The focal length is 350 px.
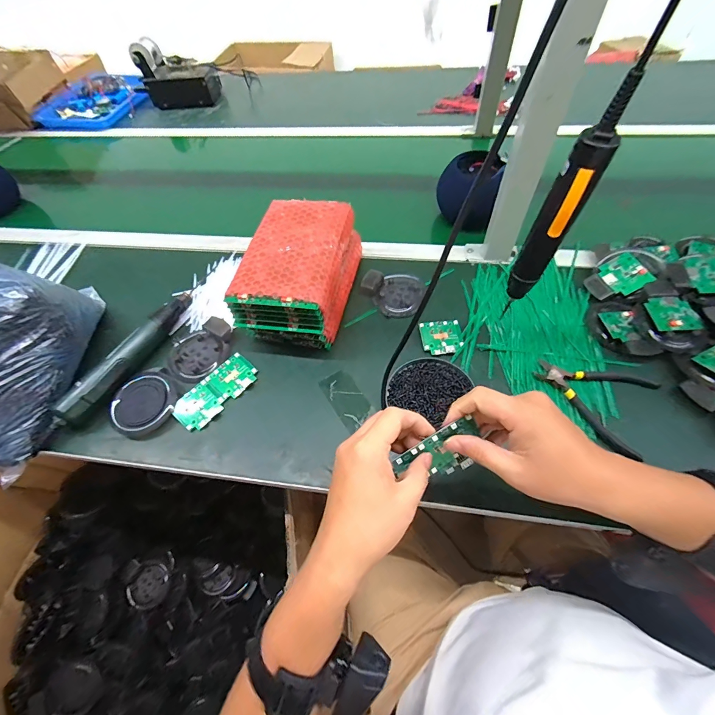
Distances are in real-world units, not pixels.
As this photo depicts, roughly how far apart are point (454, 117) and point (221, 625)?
4.360 ft

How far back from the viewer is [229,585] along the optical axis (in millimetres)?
786

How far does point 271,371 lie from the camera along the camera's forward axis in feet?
1.641

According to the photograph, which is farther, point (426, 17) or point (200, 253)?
point (426, 17)

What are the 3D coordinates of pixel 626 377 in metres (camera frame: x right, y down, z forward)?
(0.351, 0.027, 0.450)

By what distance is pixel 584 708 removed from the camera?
9.29 inches

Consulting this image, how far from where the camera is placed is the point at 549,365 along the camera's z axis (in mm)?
463

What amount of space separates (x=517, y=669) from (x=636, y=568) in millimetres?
136

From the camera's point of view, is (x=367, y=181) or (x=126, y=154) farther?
(x=126, y=154)

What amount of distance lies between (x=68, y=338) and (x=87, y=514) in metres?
0.463

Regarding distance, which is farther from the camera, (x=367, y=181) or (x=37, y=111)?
(x=37, y=111)

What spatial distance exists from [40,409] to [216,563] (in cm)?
53.7

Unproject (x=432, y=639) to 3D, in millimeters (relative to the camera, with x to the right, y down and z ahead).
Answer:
(103, 390, 477)

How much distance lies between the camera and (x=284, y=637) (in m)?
0.253

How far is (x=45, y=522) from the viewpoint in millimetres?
706

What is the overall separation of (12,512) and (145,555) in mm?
257

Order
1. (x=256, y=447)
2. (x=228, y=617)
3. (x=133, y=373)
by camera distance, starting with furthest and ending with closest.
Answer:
(x=228, y=617)
(x=133, y=373)
(x=256, y=447)

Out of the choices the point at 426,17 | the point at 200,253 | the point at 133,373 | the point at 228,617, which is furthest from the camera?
the point at 426,17

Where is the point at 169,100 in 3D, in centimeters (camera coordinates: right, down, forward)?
(-54.8, -75.0, 100.6)

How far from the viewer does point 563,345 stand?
0.486m

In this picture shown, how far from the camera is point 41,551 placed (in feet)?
2.277

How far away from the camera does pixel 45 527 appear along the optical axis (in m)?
0.703

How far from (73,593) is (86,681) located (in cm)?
15.5
